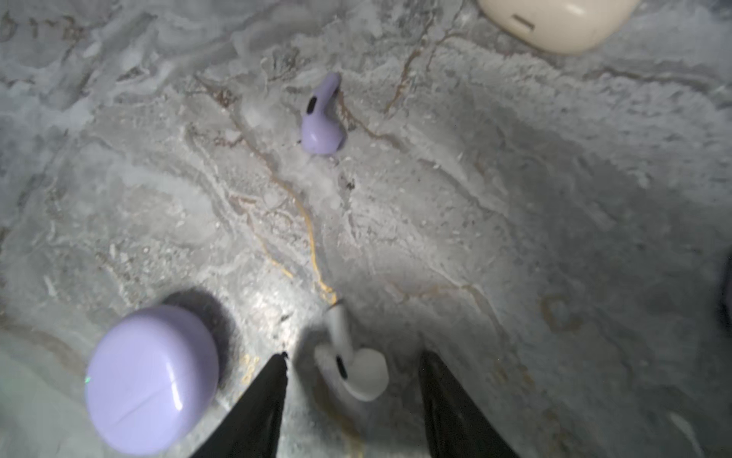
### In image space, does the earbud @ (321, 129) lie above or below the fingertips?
above

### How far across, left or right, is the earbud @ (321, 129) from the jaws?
left 0.4 inches

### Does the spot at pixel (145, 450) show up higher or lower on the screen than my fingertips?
lower

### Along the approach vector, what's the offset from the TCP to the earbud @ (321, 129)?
about 1.6 inches

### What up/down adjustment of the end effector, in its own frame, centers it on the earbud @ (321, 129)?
up 2.9 inches

